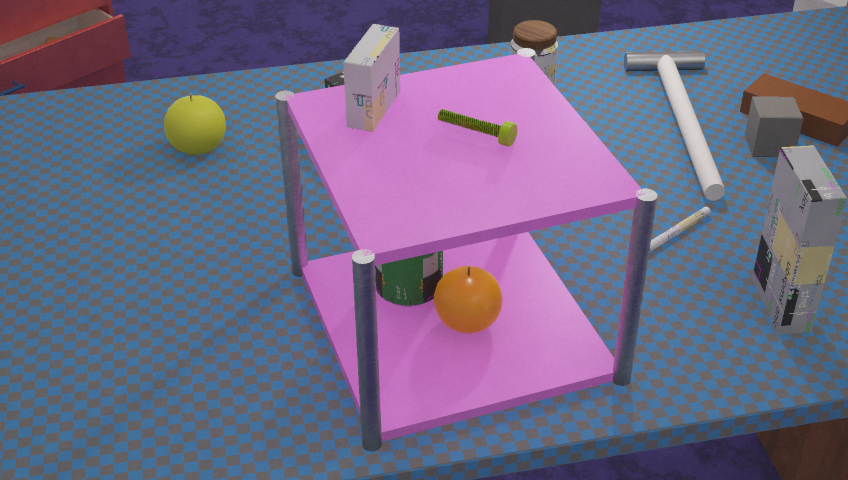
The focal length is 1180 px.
distance from the bolt at x=482, y=126 to the point at x=787, y=110: 55 cm
depth to the point at x=787, y=110: 148 cm
camera-to-block at x=772, y=125 distance: 148 cm
